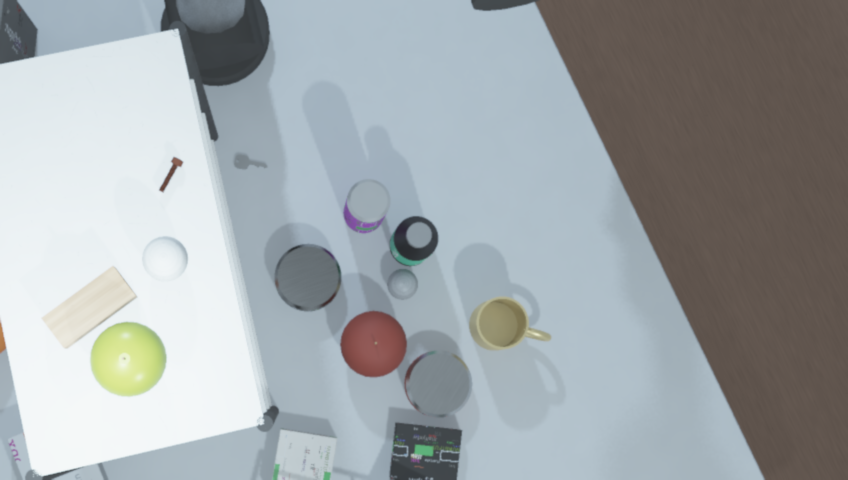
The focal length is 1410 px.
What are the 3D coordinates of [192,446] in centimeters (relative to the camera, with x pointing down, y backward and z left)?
(26.1, -179.1, 29.3)

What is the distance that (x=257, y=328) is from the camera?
181.4cm

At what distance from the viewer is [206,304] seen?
125.6 cm

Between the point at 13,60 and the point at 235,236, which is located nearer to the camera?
the point at 13,60

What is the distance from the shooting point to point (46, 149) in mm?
1257

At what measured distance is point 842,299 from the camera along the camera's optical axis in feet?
9.13

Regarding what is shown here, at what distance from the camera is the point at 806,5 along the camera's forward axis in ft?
9.30

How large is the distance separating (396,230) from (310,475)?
12.83 inches

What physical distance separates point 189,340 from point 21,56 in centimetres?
65.1

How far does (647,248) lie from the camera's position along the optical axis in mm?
1871

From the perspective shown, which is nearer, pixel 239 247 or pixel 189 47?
pixel 189 47

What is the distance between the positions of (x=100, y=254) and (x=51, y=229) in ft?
0.16

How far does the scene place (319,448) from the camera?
1.78 metres

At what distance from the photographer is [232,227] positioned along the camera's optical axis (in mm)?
1808

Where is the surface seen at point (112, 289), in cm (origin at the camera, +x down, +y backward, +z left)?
(4.3, -122.8, 27.0)

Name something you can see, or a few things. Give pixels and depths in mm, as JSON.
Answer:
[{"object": "key", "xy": [246, 162], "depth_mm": 1830}, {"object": "block", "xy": [89, 307], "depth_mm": 1225}]

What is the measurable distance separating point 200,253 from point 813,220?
1.81 metres
